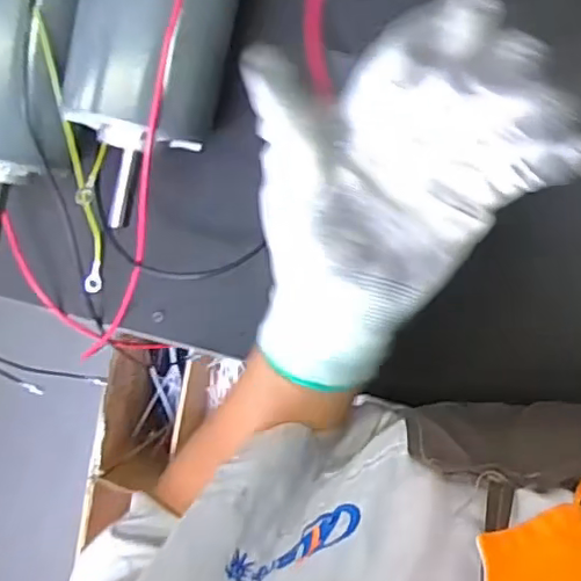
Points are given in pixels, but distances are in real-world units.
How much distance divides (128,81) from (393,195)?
6.97 inches

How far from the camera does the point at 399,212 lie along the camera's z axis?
28.0 cm

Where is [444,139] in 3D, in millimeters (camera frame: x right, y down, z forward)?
(65, -64, 267)

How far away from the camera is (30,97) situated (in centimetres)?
38.3

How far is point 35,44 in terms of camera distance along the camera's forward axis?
14.75 inches

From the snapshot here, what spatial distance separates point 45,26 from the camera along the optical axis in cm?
36.7

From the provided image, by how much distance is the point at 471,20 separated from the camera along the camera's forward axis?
0.213m

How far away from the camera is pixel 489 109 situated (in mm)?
260

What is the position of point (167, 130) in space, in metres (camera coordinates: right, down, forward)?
(-0.068, -0.092, 0.383)

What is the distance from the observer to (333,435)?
34.6 centimetres

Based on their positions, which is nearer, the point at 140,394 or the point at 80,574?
the point at 80,574

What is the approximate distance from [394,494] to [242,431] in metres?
0.118

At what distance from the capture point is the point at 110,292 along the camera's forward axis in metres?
0.469

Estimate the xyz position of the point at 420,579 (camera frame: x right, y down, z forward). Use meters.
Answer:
(0.043, 0.094, 0.216)

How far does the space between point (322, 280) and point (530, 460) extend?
0.113 metres

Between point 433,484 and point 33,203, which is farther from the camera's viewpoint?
point 33,203

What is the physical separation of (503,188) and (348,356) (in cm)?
10.9

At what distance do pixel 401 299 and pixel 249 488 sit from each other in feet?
0.348

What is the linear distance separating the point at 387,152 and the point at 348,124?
20mm

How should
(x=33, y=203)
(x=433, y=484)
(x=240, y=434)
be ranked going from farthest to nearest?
(x=33, y=203), (x=240, y=434), (x=433, y=484)

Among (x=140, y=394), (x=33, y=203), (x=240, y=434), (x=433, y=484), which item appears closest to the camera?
(x=433, y=484)

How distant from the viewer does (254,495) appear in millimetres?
293
